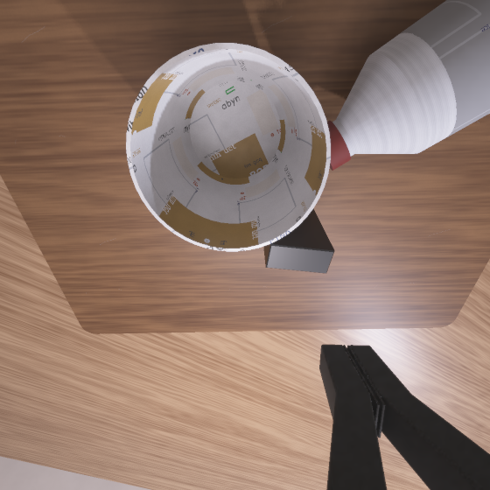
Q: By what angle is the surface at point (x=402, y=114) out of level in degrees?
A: 34
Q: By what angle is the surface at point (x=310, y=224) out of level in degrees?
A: 90
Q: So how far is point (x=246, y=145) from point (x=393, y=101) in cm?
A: 10.3
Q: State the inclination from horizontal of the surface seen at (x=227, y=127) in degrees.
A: 0
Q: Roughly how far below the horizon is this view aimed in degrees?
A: 58
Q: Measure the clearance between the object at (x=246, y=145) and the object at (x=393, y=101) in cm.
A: 0.8
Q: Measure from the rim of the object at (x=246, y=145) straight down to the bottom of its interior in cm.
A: 8.9
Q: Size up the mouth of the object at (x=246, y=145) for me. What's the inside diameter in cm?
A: 9.4
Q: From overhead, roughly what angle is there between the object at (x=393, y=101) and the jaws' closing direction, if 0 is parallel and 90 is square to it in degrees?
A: 34
